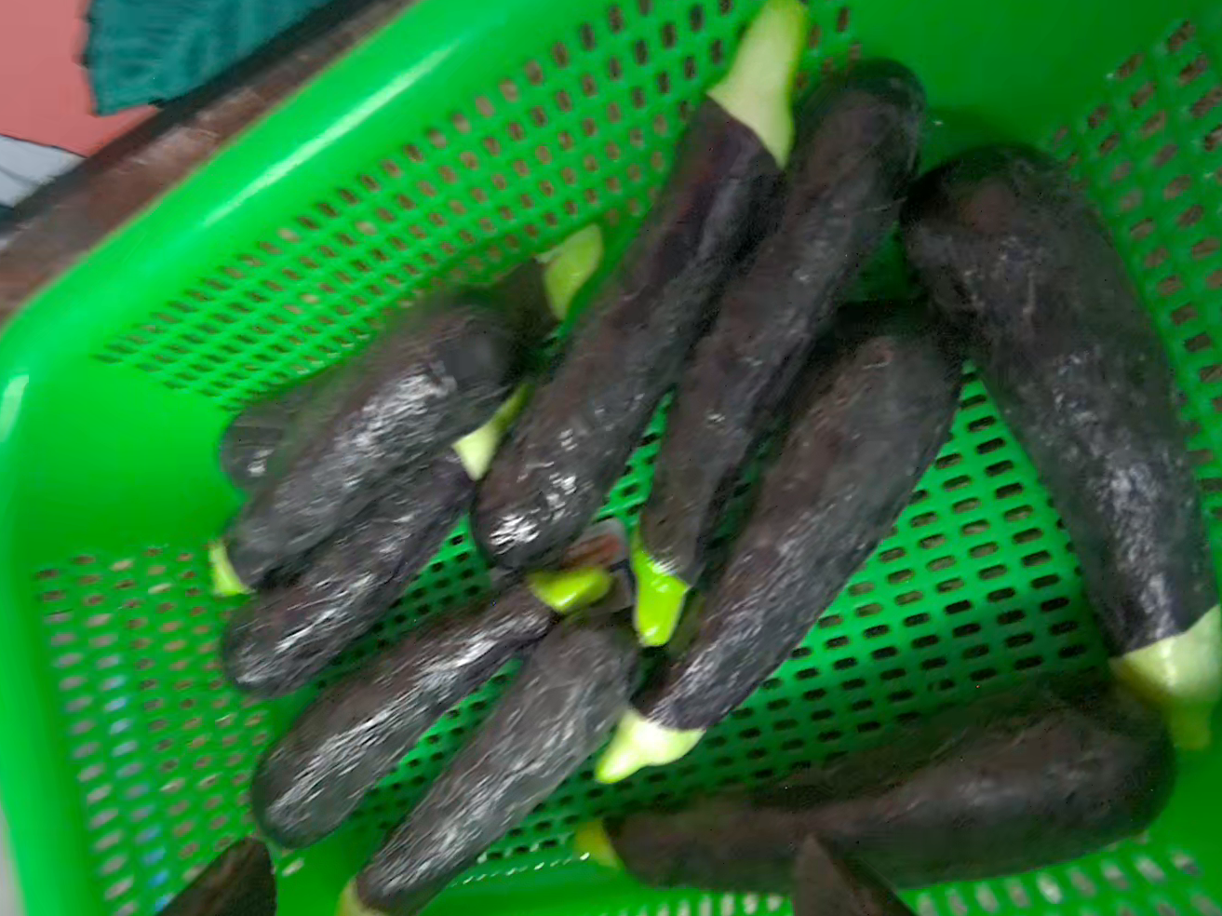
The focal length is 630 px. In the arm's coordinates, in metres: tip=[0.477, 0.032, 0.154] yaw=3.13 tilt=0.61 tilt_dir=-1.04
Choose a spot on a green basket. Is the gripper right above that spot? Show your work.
Green basket: pixel (1201, 65)
Spot straight below the gripper: (647, 703)
Error right in the picture ≈ 0.126 m
Error up in the picture ≈ 0.145 m
Picture right, in the arm's axes = (cos(yaw), sin(yaw)) = (cos(3.13), sin(3.13)) = (-1.000, 0.012)
Picture up, in the arm's axes = (-sin(yaw), cos(yaw)) = (-0.012, -1.000)
Move = error right × picture right + error up × picture up = 0.126 × (-1.000, 0.012) + 0.145 × (-0.012, -1.000) = (-0.128, -0.143) m
Goal = tip + move = (0.477, 0.032) + (-0.128, -0.143) = (0.349, -0.111) m
Distance to move = √((-0.128)² + (-0.143)²) = 0.192 m
Lined up (within 0.02 m)? 0.192 ≥ 0.02, so no
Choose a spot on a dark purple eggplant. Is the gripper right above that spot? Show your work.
Dark purple eggplant: pixel (1034, 775)
Spot straight below the gripper: (647, 703)
Error right in the picture ≈ 0.096 m
Error up in the picture ≈ -0.007 m
Picture right, in the arm's axes = (cos(yaw), sin(yaw)) = (cos(3.13), sin(3.13)) = (-1.000, 0.012)
Picture up, in the arm's axes = (-sin(yaw), cos(yaw)) = (-0.012, -1.000)
Move = error right × picture right + error up × picture up = 0.096 × (-1.000, 0.012) + (-0.007) × (-0.012, -1.000) = (-0.096, 0.008) m
Goal = tip + move = (0.477, 0.032) + (-0.096, 0.008) = (0.381, 0.040) m
Distance to move = √((-0.096)² + 0.008²) = 0.096 m
Lined up (within 0.02 m)? 0.096 ≥ 0.02, so no
